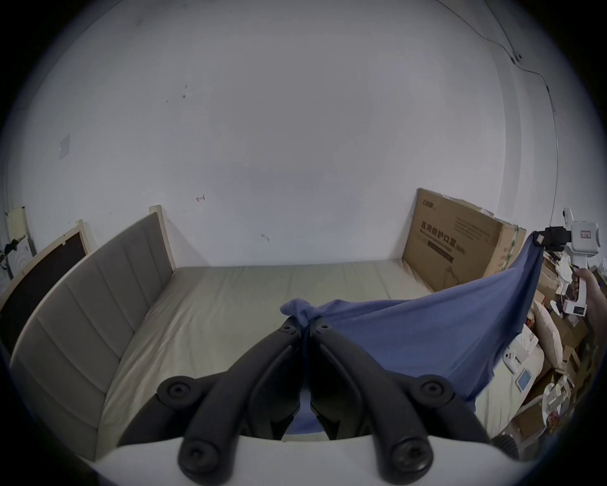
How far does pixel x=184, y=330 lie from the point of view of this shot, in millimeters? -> 538 mm
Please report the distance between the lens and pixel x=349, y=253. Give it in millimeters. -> 1072 mm
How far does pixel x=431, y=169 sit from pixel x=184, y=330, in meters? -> 1.558 m
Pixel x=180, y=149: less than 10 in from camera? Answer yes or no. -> no
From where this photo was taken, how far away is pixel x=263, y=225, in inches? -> 35.9 in
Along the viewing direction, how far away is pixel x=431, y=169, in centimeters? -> 90.7 cm
